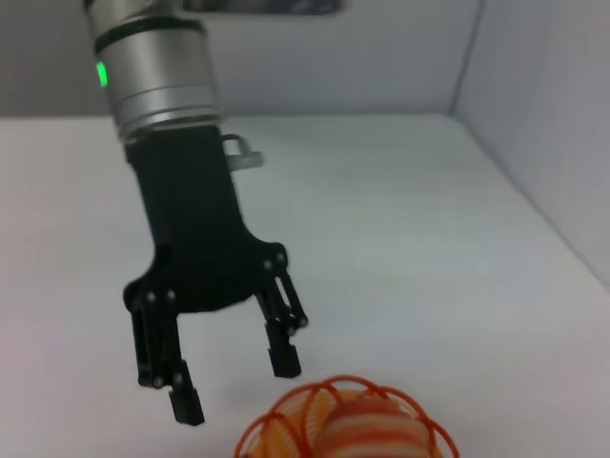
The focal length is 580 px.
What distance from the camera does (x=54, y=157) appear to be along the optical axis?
1.974 feet

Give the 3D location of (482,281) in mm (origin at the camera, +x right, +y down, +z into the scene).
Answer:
(147, 43, 497)

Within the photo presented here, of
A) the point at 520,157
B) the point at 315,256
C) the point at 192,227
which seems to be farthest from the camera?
the point at 520,157

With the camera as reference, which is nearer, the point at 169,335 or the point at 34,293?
the point at 169,335

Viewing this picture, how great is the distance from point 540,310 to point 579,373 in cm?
6.4

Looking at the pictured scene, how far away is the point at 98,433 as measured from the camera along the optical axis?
35.1 cm

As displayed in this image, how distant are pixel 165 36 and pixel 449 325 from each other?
30.4cm

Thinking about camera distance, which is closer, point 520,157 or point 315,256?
point 315,256

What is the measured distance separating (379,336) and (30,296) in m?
0.265

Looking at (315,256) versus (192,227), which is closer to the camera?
(192,227)

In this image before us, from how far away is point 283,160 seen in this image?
636 mm

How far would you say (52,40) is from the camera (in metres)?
0.630

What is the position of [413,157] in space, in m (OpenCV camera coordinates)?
(0.117, -0.083, 0.665)

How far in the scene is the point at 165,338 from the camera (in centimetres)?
26.2

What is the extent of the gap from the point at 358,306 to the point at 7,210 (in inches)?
12.85

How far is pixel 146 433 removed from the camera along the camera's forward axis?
0.353 metres

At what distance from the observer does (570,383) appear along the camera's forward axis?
41.2cm

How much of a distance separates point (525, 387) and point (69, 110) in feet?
1.881

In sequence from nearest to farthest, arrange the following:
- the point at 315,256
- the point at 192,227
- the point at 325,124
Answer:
the point at 192,227, the point at 315,256, the point at 325,124

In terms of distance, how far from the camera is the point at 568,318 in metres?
0.467

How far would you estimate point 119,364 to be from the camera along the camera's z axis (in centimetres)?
39.4

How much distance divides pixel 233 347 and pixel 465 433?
0.544 feet

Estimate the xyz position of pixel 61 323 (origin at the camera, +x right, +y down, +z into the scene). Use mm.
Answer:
(-180, 67, 419)
